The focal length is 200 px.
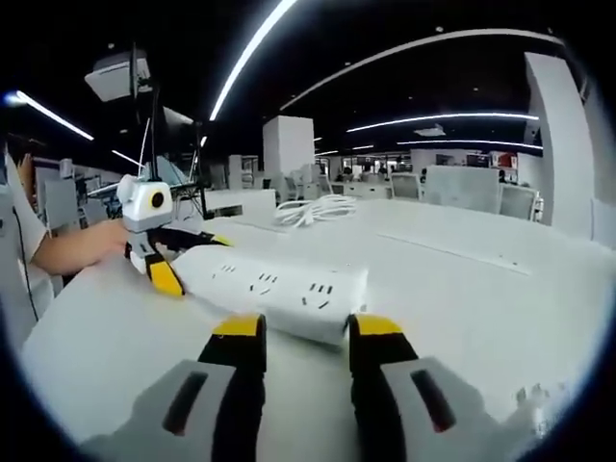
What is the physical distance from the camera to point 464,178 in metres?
0.853

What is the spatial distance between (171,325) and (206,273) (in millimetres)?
63

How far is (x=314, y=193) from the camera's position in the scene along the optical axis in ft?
12.650

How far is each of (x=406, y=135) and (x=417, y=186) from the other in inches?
123.25

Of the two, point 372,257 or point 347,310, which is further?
point 372,257

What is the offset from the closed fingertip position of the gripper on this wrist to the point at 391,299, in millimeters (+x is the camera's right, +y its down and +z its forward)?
(64, 9, 38)

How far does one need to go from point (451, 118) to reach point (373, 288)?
498.8 centimetres

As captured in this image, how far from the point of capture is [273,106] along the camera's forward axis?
158.57 inches

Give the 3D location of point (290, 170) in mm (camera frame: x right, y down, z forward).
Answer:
(-383, -1285, 4327)

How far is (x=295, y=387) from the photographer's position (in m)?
0.088

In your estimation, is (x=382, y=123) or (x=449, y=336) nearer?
(x=449, y=336)

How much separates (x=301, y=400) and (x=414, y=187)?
2.571 metres

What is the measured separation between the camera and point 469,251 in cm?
24.8

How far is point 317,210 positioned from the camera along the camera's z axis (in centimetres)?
49.6

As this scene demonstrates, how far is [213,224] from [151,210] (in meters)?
0.358

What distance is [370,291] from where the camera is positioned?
18.4 cm

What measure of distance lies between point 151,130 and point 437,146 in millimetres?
5442

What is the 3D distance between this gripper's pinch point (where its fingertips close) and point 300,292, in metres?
0.024

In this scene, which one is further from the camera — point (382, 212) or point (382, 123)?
point (382, 123)

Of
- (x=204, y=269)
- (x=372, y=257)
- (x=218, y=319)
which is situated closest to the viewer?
(x=218, y=319)

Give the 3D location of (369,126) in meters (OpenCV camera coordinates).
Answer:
(1.545, -2.591, 4.495)

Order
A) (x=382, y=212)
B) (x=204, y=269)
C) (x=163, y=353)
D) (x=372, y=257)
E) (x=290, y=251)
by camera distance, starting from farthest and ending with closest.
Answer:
1. (x=382, y=212)
2. (x=290, y=251)
3. (x=372, y=257)
4. (x=204, y=269)
5. (x=163, y=353)

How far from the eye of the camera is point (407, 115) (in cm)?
370.6

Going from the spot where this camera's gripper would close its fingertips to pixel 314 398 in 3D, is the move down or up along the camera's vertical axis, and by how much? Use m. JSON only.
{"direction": "down", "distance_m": 0.034}

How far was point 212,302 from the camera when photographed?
6.54 inches

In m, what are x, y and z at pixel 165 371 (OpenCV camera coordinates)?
(-0.093, 0.093, 0.083)

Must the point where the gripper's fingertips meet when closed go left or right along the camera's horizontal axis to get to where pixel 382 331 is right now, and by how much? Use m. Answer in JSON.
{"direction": "right", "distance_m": 0.025}
